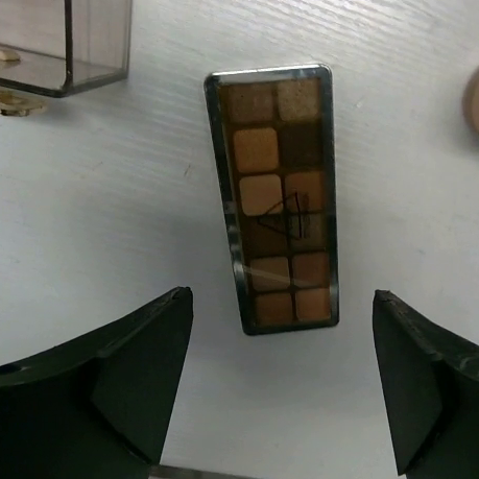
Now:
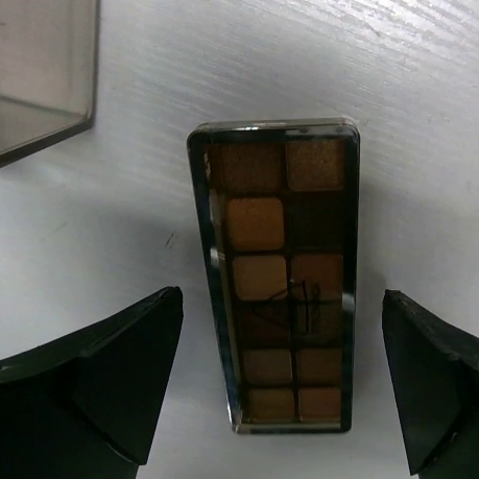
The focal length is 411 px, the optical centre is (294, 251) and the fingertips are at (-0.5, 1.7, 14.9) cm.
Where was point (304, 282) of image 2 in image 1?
[296, 193]
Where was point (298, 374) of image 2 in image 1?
[295, 278]
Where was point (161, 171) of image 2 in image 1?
[180, 113]
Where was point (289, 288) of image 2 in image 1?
[284, 200]
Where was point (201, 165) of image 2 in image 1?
[215, 103]
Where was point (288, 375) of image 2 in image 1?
[286, 280]
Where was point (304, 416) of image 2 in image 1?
[301, 317]
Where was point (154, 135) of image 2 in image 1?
[175, 83]
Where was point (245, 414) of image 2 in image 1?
[253, 319]
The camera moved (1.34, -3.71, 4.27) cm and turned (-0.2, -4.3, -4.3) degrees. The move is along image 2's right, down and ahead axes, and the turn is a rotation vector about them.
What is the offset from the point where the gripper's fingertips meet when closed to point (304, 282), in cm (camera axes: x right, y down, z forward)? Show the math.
Match in image 1: (296, 193)
Lens distortion: small
Without the rotation = (296, 193) rotated by (0.2, 4.3, 4.3) degrees = (331, 193)
Parallax in y = 193 - 282 = -89 px
Pixels from centre = 193 - 251 = -58 px
Depth = (focal length * move down - pixels from centre * move ahead) / parallax = (411 * (-3.71) - (-58) * 4.27) / (-89) = (-1524.81 - (-247.66)) / (-89) = -1277.15 / (-89) = 14.4 cm
Right of the camera = (x - centre x) * depth / focal length = (304 - 294) * 14.4 / 411 = 0.4 cm
Down from the camera = (y - centre y) * depth / focal length = (282 - 251) * 14.4 / 411 = 1.1 cm
From the fingertips = (right, down, depth) - fingertips = (0.4, 1.1, 14.4) - (-0.5, 1.7, 14.9) = (0.9, -0.6, -0.5) cm
Between the fingers? yes
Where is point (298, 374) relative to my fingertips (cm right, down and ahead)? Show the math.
Match in image 1: (295, 278)
Lens distortion: small
Without the rotation = (295, 278) rotated by (0.2, 4.3, 4.3) degrees = (324, 278)
Parallax in y = 278 - 374 = -96 px
Pixels from centre = 278 - 251 = 27 px
Depth = (focal length * move down - pixels from centre * move ahead) / parallax = (411 * (-3.71) - 27 * 4.27) / (-96) = (-1524.81 - 115.29) / (-96) = -1640.1 / (-96) = 17.1 cm
Right of the camera = (x - centre x) * depth / focal length = (298 - 294) * 17.1 / 411 = 0.2 cm
Down from the camera = (y - centre y) * depth / focal length = (374 - 251) * 17.1 / 411 = 5.1 cm
From the fingertips = (right, down, depth) - fingertips = (0.2, 5.1, 17.1) - (-0.5, 1.7, 14.9) = (0.7, 3.4, 2.2) cm
Between the fingers? no
